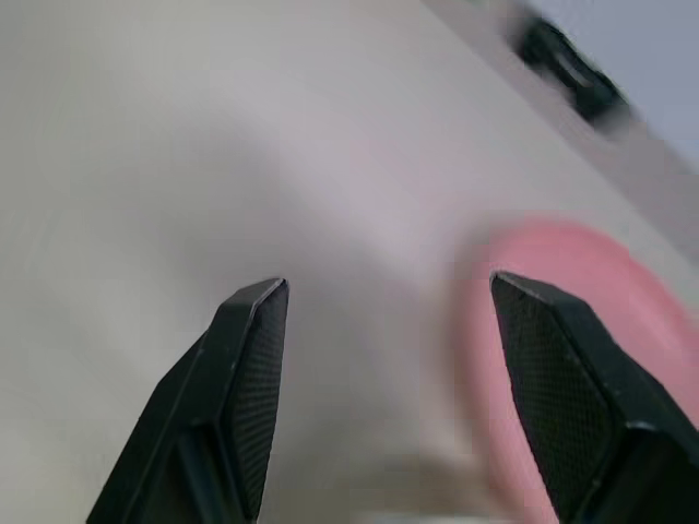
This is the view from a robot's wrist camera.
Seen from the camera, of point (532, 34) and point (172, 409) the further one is point (532, 34).
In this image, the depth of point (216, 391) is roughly 62 millimeters.
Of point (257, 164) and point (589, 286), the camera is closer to point (257, 164).
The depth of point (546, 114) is 396 millimeters.
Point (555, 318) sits 73 millimeters from the camera.
